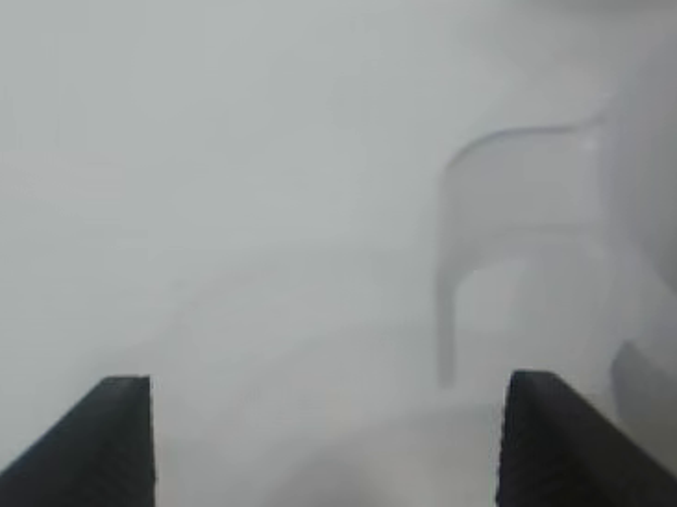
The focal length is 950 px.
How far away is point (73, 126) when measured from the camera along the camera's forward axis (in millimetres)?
252

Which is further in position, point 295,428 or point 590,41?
point 590,41

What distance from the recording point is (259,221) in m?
0.223

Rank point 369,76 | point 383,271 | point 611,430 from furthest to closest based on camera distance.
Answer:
point 369,76 → point 383,271 → point 611,430

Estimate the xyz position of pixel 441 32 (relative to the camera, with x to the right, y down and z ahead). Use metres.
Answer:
(0.029, -0.062, 0.263)

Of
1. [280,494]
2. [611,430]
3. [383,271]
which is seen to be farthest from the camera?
[383,271]

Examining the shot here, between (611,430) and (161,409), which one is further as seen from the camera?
(161,409)

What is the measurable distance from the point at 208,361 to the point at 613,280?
0.088 m

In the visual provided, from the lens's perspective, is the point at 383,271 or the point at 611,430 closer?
the point at 611,430

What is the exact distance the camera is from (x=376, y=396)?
0.624ft

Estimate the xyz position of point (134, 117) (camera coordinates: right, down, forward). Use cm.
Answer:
(-5.5, -3.7, 25.2)

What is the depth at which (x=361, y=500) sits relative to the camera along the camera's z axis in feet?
0.580

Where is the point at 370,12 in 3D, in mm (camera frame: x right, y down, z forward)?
(10, -71, 273)

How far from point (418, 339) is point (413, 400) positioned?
0.015 m

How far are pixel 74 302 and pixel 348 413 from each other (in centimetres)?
6.9

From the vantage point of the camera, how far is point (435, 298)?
204mm

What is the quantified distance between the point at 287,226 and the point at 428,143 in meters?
0.043

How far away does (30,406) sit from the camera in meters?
0.196

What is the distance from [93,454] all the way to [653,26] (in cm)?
21.1

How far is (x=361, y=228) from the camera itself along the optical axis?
219 mm

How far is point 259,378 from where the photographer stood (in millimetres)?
195

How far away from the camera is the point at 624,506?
3.37 inches

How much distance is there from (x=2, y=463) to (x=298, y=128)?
0.351 feet
